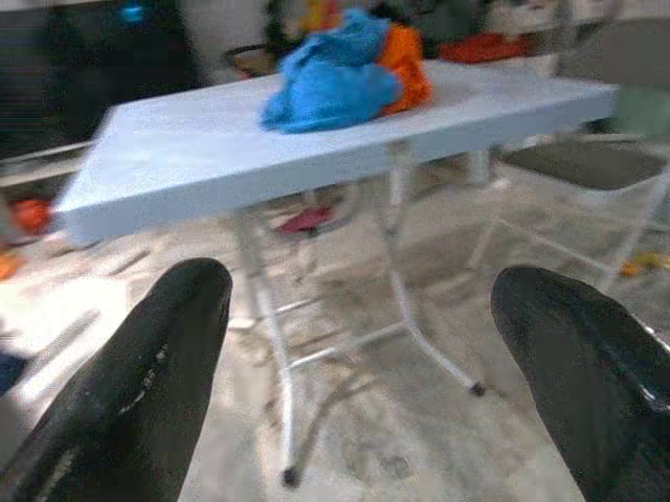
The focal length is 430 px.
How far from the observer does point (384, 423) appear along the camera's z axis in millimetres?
996

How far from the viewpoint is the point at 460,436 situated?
94.5 centimetres

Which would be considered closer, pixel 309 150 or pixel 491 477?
pixel 309 150

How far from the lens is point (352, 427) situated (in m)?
0.999

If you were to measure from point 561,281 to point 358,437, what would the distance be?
98.5cm

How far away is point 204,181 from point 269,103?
0.199 m

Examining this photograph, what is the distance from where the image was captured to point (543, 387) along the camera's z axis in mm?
82

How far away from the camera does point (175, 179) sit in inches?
18.23

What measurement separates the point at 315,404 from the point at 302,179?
0.744 m

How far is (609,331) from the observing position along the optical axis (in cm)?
6.8

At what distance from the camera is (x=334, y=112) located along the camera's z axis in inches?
22.32

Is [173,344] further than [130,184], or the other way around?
[130,184]

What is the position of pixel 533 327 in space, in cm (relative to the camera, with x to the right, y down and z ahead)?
(3.9, 1.6, 8.6)

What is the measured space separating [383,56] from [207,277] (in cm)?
62.0

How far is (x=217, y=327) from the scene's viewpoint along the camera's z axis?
0.309 feet

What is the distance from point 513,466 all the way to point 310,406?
472 millimetres

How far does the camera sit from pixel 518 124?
58.1cm

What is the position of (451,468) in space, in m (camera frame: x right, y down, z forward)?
(0.235, 0.458, 0.890)

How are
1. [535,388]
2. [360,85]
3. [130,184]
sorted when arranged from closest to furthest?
[535,388] < [130,184] < [360,85]

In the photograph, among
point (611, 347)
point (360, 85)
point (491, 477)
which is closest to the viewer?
point (611, 347)

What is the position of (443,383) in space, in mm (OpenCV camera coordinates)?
(261, 337, 1072)

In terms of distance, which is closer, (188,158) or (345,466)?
(188,158)

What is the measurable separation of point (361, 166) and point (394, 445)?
696mm
